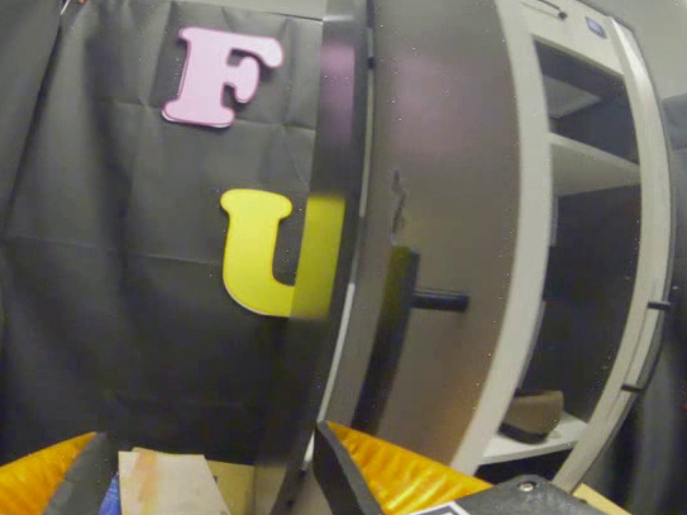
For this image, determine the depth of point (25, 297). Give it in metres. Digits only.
0.714

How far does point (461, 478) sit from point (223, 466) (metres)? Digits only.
0.915

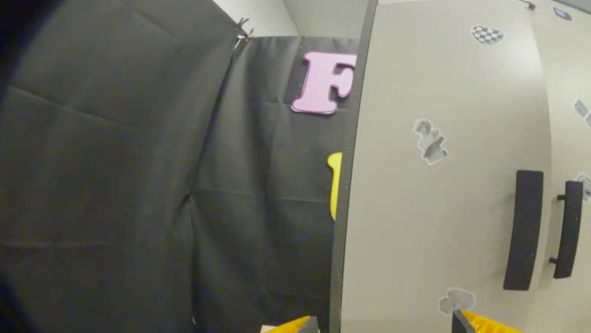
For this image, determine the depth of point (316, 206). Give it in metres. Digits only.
0.990

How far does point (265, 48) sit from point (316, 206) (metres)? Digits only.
0.901

